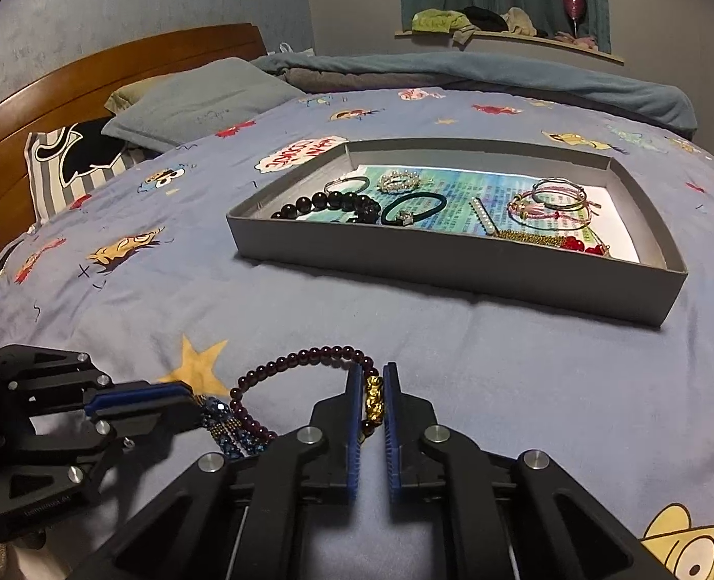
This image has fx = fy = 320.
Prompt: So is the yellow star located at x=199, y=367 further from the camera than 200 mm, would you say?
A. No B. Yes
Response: A

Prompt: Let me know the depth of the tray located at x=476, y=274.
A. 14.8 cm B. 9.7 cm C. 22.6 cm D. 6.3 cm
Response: A

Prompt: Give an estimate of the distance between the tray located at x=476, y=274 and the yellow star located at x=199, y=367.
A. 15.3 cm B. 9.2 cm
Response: A

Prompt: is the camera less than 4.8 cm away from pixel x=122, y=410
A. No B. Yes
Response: A

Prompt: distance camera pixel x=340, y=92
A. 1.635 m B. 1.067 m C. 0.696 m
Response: B

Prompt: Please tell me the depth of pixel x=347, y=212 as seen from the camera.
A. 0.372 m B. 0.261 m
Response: B

